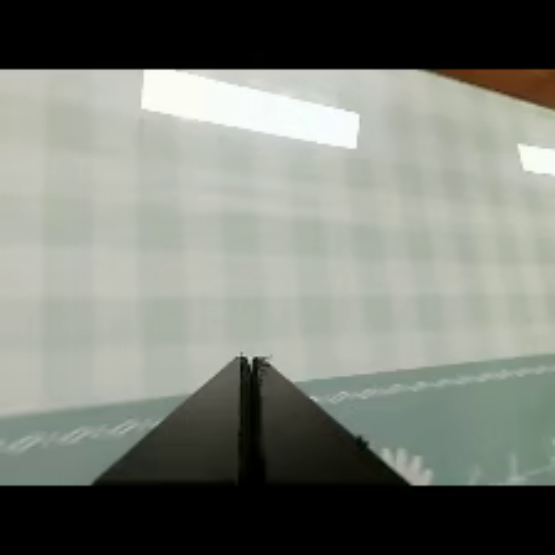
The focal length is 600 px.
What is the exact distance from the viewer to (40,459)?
0.411 m

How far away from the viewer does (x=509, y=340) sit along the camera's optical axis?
70.8cm

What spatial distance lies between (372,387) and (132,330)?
0.810 feet

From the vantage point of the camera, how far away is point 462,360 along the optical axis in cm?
65.6

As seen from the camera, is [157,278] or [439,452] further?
[439,452]

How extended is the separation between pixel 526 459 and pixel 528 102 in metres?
0.551

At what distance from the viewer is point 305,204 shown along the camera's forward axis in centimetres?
59.1

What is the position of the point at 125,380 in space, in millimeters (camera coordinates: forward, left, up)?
(455, 102, -71)

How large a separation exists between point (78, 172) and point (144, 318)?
127mm

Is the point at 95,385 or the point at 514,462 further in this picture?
the point at 514,462

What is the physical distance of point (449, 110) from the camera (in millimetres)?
777

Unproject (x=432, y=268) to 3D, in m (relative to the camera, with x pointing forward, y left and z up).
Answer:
(0.668, -0.195, 0.021)

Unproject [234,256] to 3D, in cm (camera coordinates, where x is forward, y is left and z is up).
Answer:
(53.2, 2.2, 2.7)

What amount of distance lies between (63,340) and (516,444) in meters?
0.509

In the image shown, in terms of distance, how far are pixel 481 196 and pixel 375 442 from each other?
36.8 cm

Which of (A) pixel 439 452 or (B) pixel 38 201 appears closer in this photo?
(B) pixel 38 201

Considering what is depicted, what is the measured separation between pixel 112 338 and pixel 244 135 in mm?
244

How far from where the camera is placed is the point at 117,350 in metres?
0.457

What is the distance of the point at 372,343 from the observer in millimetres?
594

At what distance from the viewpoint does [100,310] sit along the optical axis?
0.457 m

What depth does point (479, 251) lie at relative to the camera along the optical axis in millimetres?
723
